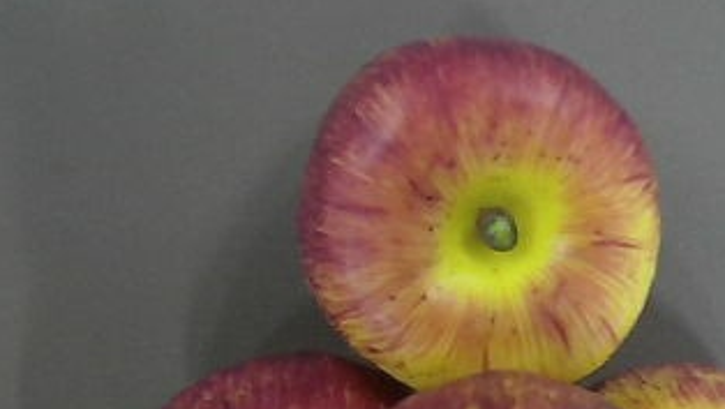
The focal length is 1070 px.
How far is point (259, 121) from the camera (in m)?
0.237
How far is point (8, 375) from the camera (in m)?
0.233
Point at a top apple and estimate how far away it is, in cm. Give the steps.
Position in the image: (481, 227)
Endpoints: (298, 219), (656, 202)
Span in pixels = √((656 - 298)² + (219 - 202)²) = 358 px
Actual span ≈ 6.3 cm
Depth = focal length × actual span / span in pixels = 1070 × 6.3 / 358 = 18.8 cm
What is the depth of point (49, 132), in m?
0.234
